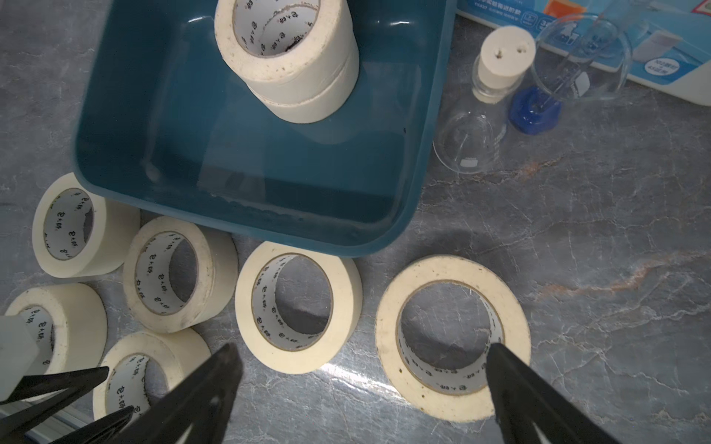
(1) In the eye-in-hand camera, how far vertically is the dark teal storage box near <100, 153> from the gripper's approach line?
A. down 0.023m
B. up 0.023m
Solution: B
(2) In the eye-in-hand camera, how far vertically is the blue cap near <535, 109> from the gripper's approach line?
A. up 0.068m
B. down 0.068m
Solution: A
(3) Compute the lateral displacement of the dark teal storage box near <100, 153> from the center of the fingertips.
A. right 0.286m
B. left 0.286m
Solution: B
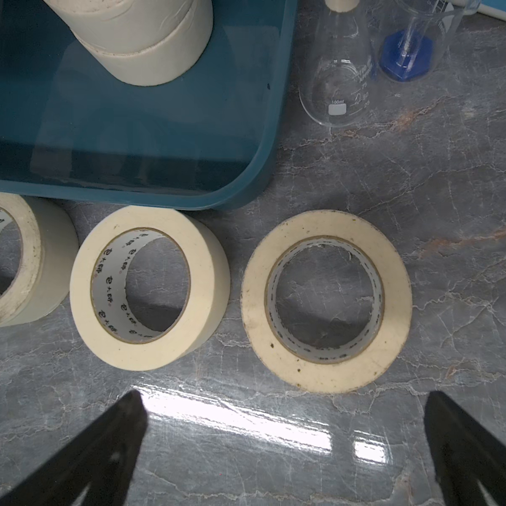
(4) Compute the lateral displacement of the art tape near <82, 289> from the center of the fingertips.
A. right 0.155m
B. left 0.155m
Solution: B
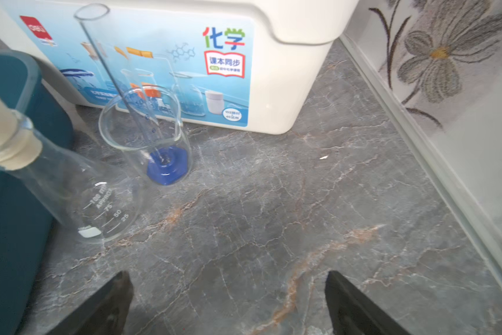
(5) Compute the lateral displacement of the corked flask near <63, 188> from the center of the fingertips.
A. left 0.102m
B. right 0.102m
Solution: A
